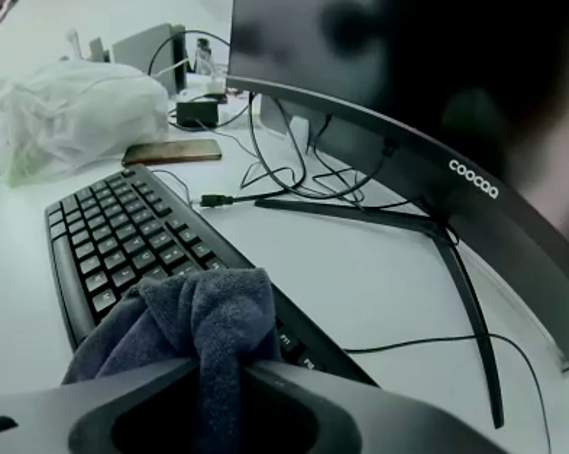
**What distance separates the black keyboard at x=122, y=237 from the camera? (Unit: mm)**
144

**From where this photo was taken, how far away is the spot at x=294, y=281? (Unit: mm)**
181

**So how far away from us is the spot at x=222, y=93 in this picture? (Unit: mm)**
479

